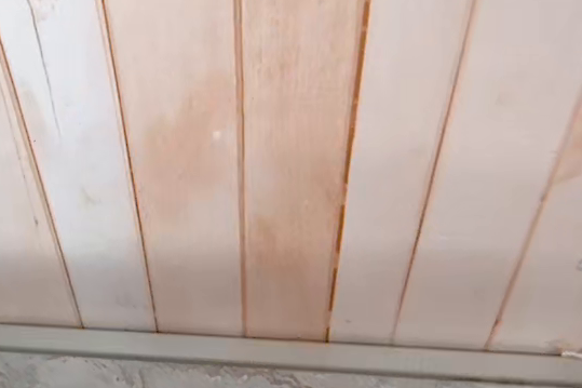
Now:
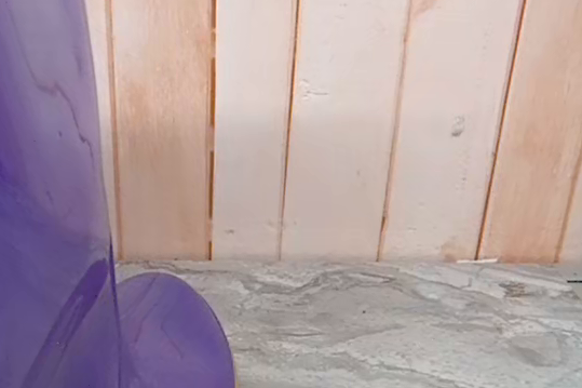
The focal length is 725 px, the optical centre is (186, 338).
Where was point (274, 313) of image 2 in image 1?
out of view
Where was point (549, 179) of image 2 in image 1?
out of view
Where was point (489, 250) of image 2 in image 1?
out of view
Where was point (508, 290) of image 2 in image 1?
out of view
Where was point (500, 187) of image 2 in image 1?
out of view
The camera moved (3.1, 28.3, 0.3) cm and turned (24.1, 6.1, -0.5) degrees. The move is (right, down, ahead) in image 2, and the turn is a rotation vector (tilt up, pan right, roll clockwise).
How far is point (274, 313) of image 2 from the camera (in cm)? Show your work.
In image 1: out of view, so can't triangulate
Estimated depth ≈ 41.8 cm
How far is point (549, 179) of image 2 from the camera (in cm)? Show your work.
In image 1: out of view, so can't triangulate
Estimated depth ≈ 47.0 cm
